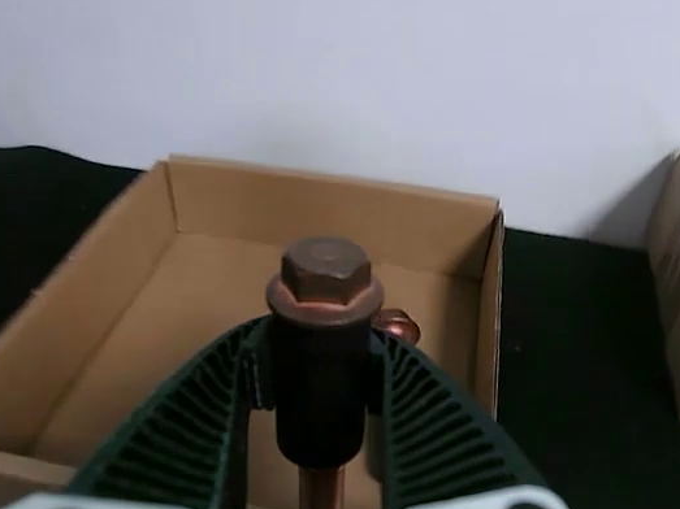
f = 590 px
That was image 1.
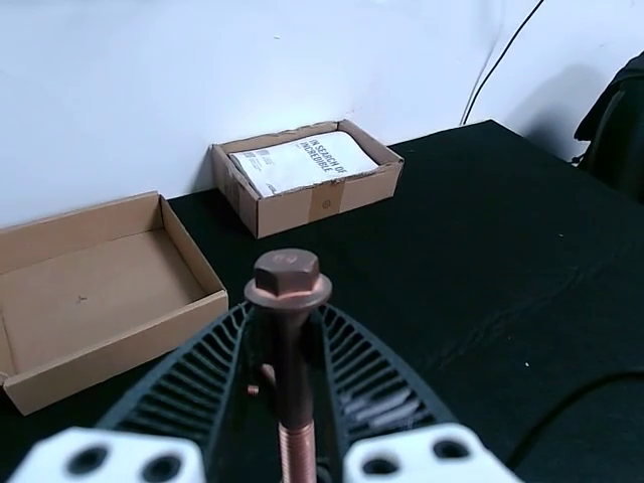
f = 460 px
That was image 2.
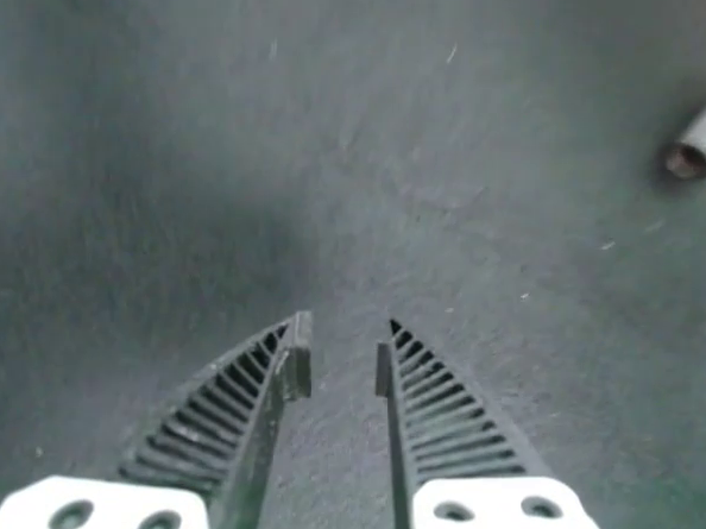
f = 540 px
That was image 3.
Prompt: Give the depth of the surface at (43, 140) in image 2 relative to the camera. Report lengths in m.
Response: Approx. 0.439 meters

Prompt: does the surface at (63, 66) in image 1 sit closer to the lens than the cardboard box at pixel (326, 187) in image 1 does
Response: No

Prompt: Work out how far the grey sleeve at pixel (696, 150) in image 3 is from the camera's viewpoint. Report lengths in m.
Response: Approx. 0.179 meters

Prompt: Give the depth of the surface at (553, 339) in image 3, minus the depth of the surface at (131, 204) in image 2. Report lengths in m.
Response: -0.297 meters

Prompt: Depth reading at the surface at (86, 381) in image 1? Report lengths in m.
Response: Approx. 0.232 meters

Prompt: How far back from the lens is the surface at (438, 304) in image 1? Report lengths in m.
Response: Approx. 0.266 meters

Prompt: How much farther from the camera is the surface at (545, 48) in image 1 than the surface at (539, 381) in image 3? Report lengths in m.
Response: 0.091 meters

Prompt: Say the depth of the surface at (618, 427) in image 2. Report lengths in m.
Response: Approx. 0.362 meters

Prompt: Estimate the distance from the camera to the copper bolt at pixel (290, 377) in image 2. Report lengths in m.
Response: Approx. 0.128 meters

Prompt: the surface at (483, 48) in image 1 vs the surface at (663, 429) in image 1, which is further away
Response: The surface at (483, 48) in image 1

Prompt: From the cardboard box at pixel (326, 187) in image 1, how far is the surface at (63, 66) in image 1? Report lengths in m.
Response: Approx. 0.166 meters

